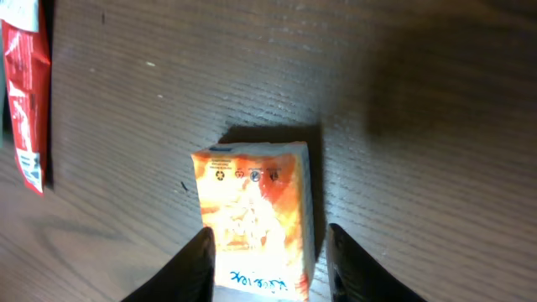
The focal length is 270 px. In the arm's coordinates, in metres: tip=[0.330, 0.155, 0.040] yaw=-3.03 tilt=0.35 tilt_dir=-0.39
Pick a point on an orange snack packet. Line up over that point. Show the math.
Orange snack packet: pixel (252, 175)
Going straight down, the gripper lands at: (282, 219)
Error right in the image ≈ -0.013 m
Error up in the image ≈ 0.018 m
Image right, in the arm's axes = (cos(yaw), sin(yaw)) = (cos(-3.03), sin(-3.03)) = (-0.994, -0.111)
Image up, in the arm's axes = (-sin(yaw), cos(yaw)) = (0.111, -0.994)
Move = error right × image right + error up × image up = -0.013 × (-0.994, -0.111) + 0.018 × (0.111, -0.994) = (0.015, -0.016) m
Goal = tip + move = (0.330, 0.155) + (0.015, -0.016) = (0.345, 0.139) m
Length of the move = √(0.015² + (-0.016)²) = 0.022 m
Lined up already (within 0.02 m)? 0.022 ≥ 0.02, so no
